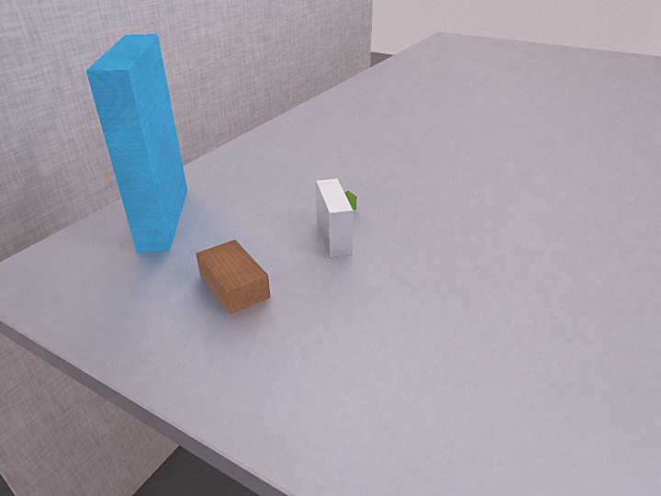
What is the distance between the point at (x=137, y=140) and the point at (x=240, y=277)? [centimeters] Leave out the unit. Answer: 18.0
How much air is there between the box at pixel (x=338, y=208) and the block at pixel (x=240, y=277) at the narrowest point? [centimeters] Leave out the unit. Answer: 9.2
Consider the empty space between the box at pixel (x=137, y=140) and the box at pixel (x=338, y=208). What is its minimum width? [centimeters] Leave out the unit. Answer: 18.0
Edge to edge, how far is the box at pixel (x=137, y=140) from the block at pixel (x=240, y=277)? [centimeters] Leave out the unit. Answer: 6.7
